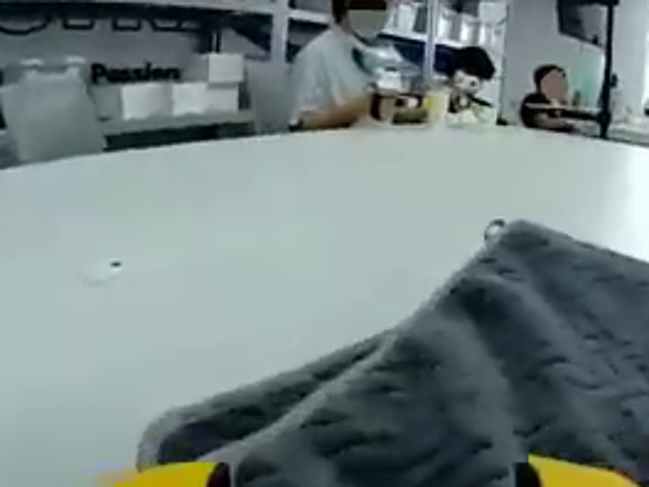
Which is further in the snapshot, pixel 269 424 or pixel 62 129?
pixel 62 129

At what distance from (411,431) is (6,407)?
0.199m

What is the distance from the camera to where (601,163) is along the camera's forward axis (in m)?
1.062

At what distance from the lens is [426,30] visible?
361.3 cm

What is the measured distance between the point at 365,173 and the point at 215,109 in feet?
5.878

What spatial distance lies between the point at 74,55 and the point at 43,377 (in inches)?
101.46

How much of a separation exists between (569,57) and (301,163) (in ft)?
18.490

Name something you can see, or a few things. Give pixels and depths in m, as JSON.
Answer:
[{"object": "folded grey towel", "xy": [473, 448], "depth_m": 0.162}]

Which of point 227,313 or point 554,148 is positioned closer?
point 227,313

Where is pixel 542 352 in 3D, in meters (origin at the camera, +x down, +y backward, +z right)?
(0.050, -0.215, 0.097)

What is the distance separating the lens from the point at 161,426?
0.174 m

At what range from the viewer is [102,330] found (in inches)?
11.87

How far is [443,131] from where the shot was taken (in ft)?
4.723

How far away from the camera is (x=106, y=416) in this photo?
0.730 ft

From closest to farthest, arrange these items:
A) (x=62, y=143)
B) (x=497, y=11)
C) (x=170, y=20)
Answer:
(x=62, y=143), (x=170, y=20), (x=497, y=11)

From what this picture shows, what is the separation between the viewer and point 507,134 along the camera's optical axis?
60.79 inches

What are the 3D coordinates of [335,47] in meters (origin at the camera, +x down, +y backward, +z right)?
(-0.626, -1.585, 0.024)

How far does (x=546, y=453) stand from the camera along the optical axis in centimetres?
15.9
